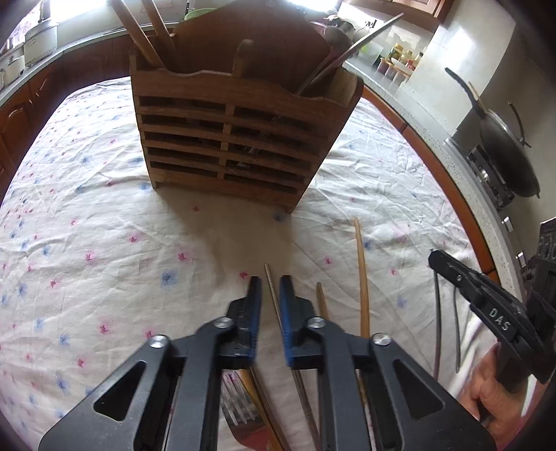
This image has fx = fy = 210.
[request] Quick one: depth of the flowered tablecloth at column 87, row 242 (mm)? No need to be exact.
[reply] 138mm
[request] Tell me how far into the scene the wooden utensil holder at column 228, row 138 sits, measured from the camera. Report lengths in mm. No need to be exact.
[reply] 138mm
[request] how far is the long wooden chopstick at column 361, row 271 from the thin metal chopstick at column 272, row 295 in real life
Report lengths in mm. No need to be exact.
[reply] 93mm
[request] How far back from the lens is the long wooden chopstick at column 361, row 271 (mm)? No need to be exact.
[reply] 192mm
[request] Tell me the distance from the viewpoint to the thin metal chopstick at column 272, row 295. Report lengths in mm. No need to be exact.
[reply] 161mm
